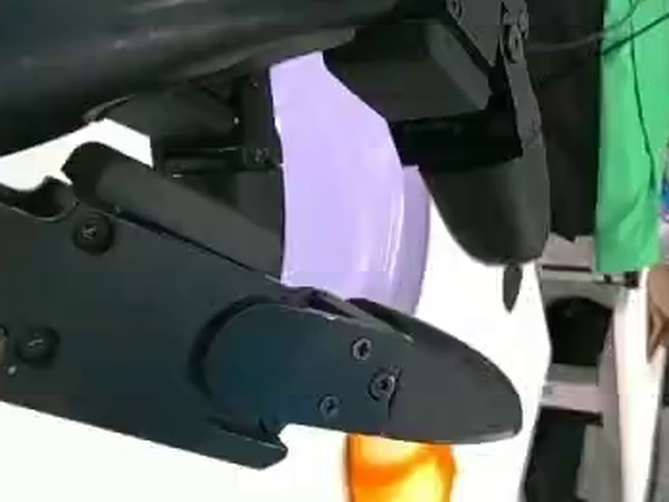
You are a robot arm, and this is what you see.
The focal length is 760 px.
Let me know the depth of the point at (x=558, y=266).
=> About 102.4cm from the camera.
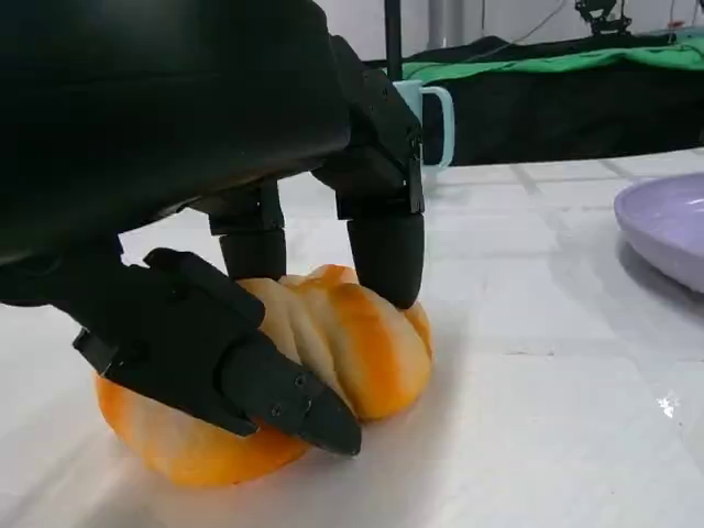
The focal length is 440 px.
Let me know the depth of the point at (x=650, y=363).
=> About 14.9cm from the camera.
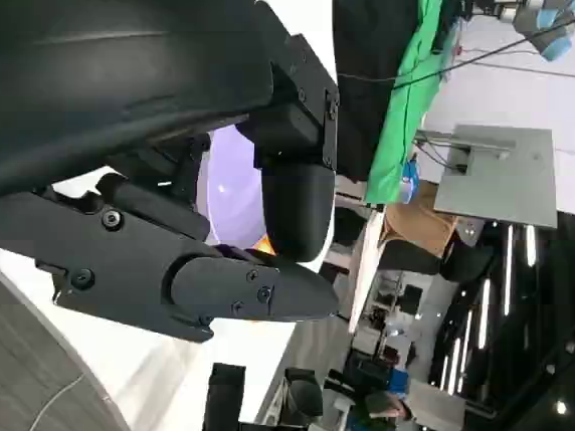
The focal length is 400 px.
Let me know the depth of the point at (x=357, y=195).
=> About 104.2cm from the camera.
